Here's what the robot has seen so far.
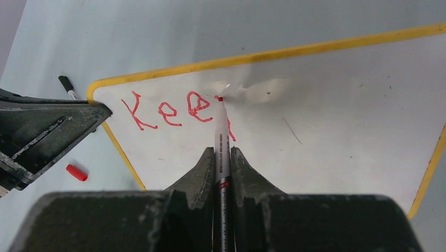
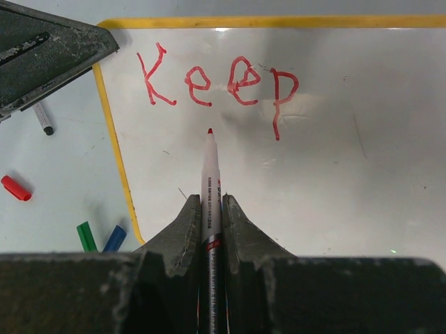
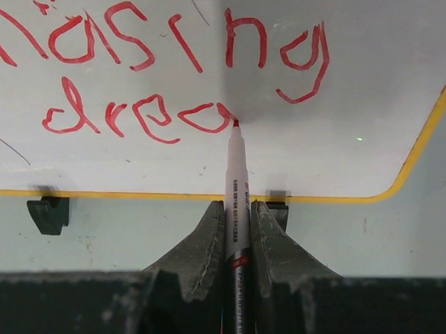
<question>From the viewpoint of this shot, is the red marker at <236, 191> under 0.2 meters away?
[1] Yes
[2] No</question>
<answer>1</answer>
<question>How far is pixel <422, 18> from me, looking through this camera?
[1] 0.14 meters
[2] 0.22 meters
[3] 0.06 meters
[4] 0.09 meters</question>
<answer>1</answer>
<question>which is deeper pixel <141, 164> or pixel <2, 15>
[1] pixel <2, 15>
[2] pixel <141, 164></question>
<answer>2</answer>
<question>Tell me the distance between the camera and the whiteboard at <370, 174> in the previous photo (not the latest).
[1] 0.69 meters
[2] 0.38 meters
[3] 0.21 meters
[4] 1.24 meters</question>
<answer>3</answer>
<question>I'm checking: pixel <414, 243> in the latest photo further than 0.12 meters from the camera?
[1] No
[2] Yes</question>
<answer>2</answer>
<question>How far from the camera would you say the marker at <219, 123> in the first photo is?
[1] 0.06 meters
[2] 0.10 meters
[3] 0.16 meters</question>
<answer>3</answer>
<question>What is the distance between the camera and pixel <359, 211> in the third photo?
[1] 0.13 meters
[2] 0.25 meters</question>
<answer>2</answer>
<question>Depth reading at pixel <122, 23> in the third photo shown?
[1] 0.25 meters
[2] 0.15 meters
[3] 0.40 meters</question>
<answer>2</answer>
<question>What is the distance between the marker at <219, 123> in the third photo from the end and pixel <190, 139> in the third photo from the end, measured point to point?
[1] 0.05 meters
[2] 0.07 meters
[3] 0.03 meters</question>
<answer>2</answer>
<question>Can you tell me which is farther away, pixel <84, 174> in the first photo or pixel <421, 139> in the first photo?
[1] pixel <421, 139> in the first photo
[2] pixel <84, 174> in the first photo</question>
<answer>2</answer>
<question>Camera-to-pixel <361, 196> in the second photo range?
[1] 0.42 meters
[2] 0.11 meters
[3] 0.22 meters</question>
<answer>3</answer>
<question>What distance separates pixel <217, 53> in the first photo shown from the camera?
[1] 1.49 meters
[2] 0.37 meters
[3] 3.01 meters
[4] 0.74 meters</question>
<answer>2</answer>
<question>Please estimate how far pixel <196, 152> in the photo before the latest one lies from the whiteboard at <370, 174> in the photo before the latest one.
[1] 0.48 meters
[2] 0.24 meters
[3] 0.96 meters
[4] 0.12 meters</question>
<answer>4</answer>
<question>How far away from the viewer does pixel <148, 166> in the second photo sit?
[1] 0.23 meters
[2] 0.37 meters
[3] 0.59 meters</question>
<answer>1</answer>
